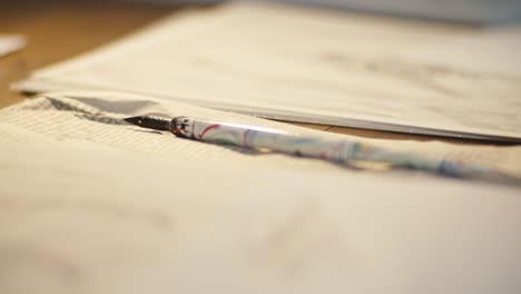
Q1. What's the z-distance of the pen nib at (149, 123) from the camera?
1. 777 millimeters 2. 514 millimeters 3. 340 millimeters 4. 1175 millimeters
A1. 3. 340 millimeters

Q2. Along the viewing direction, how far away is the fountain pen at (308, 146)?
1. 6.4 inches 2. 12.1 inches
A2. 2. 12.1 inches

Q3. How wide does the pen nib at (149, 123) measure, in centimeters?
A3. 0.5 centimeters

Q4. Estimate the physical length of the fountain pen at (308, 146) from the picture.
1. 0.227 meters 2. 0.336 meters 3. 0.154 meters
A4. 3. 0.154 meters

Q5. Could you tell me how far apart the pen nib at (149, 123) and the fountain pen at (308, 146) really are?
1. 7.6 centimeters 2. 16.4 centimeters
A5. 1. 7.6 centimeters

